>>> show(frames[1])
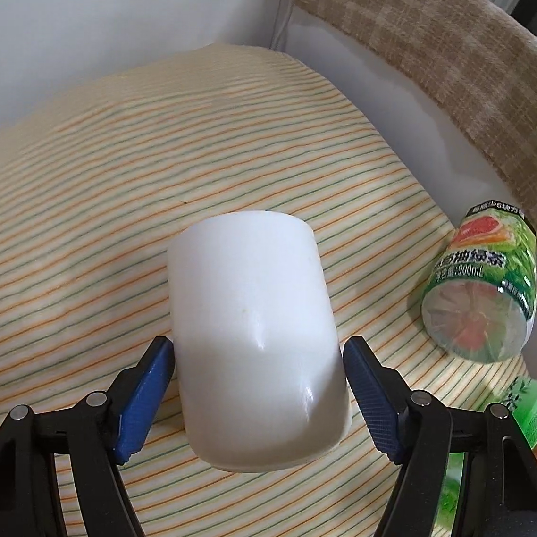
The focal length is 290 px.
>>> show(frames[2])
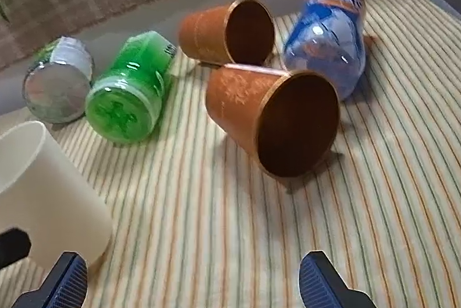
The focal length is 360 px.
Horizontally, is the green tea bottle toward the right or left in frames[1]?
right
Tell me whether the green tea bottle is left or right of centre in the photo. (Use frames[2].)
left
